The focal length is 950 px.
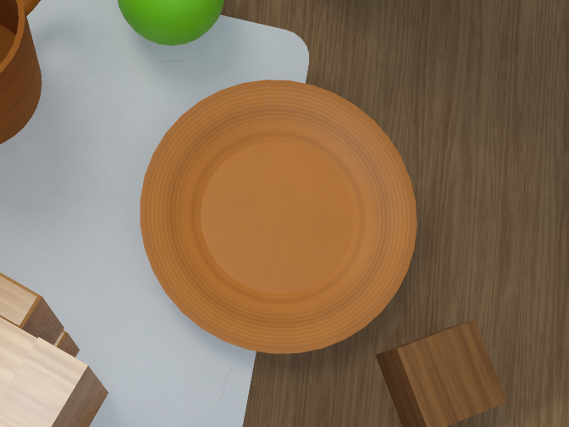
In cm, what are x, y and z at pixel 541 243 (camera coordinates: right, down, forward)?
(15.5, 1.8, 57.7)

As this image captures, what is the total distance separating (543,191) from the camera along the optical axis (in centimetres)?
58.4

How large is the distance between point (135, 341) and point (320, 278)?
110mm

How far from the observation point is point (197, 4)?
0.52m

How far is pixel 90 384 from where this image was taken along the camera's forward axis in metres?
0.32

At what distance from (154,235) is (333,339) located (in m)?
0.11

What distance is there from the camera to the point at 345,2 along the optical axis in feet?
1.94

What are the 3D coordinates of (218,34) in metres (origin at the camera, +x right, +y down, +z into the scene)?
(-0.039, -0.108, 0.572)

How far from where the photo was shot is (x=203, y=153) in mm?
545

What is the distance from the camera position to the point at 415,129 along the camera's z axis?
0.58m

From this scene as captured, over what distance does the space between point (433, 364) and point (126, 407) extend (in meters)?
0.17

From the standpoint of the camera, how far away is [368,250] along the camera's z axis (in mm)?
548

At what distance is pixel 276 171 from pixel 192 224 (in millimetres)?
59

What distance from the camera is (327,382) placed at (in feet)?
1.77

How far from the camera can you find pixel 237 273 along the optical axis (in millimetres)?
539

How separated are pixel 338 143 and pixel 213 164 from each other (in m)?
0.07

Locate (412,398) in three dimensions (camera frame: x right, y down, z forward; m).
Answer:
(0.068, 0.097, 0.504)

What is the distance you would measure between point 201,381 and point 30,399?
0.881 ft
